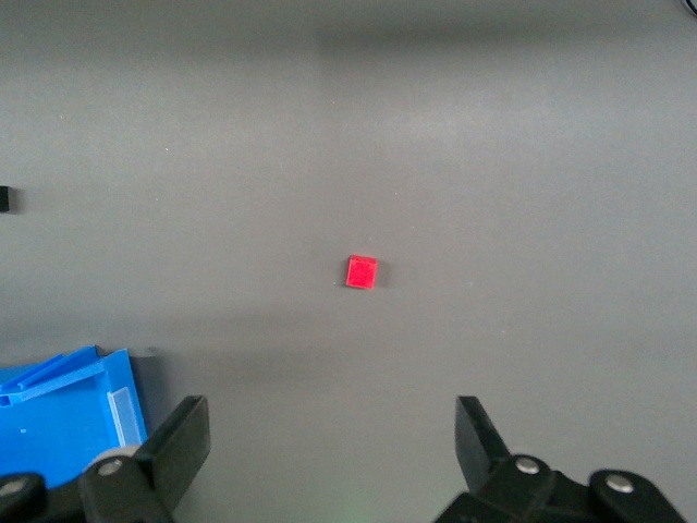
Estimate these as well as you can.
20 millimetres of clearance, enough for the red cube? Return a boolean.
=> false
